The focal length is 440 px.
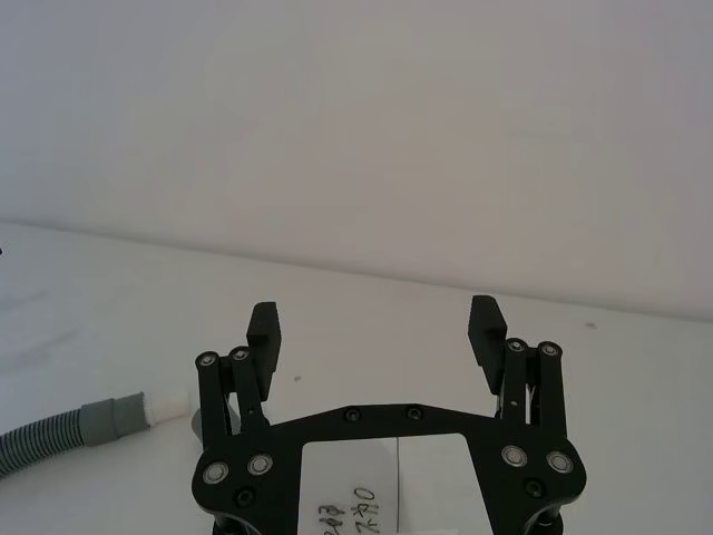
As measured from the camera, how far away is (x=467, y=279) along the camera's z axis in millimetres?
434

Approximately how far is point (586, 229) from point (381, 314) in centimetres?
19.8

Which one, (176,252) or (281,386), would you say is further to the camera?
(176,252)

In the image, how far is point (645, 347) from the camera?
373mm

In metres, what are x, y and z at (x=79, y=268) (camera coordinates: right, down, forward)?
(-0.277, 0.000, 0.431)

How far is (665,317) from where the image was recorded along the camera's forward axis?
1.339ft

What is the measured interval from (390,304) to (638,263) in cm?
22.8

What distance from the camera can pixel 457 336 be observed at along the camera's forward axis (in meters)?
0.379

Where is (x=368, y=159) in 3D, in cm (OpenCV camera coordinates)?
(0.9, -9.7, 39.5)

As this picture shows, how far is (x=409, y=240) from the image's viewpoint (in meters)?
0.429

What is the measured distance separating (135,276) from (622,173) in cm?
44.7

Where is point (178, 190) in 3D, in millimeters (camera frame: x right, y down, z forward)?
(-186, -80, 451)

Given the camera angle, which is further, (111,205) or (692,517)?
(111,205)

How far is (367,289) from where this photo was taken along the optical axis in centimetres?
42.6

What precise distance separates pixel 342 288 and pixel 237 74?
21.3cm

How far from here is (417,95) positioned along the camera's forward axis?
355mm

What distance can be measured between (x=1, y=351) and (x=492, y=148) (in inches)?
16.61

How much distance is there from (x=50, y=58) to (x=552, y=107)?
440mm

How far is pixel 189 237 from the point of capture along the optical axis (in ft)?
1.581

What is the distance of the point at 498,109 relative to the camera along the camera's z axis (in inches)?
13.73
